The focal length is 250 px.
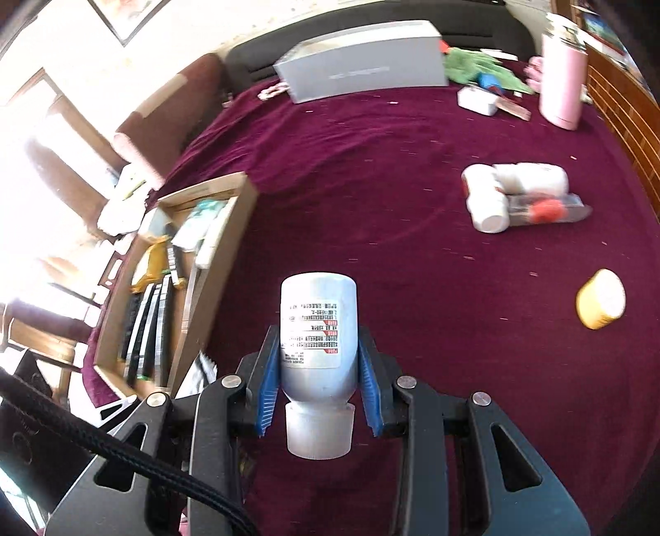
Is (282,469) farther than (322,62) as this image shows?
No

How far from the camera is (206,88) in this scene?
3.901ft

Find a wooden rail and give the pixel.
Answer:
(623, 107)

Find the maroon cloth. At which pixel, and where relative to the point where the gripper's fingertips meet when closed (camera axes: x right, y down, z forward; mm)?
(371,173), offset (57, -140, 122)

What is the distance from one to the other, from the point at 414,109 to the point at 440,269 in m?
0.248

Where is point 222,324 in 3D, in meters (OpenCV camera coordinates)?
(-0.092, 0.052, 0.232)

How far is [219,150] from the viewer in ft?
1.372

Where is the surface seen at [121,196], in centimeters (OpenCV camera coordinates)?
(-173.9, -66.1, 169.1)

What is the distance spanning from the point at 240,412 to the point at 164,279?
10.54 inches

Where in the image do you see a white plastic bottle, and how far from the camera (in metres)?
(317,334), 0.095 metres

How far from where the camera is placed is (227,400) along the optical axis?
0.067 metres

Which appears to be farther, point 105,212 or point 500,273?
point 105,212

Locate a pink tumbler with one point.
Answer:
(563, 78)

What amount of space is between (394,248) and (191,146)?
0.529 metres

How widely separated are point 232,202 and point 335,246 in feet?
0.416

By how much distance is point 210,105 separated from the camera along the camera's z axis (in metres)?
1.267

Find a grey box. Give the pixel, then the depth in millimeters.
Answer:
(363, 66), 302 millimeters

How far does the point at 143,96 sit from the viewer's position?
154.2 cm

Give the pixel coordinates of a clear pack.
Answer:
(516,198)

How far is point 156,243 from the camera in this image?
1.014 feet

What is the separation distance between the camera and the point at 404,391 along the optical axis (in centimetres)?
7.1

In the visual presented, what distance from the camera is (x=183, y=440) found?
6.1 centimetres

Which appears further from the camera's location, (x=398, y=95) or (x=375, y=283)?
(x=398, y=95)
